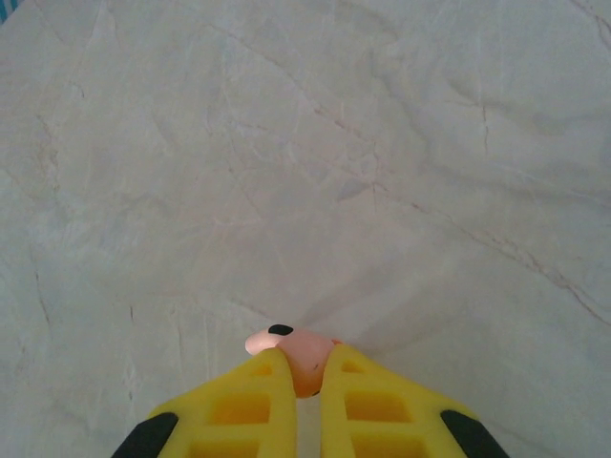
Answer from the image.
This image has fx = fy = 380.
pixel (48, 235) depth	0.16 metres
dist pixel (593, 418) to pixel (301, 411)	0.07 metres
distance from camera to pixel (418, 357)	0.10 metres
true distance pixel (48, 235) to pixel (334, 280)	0.13 metres
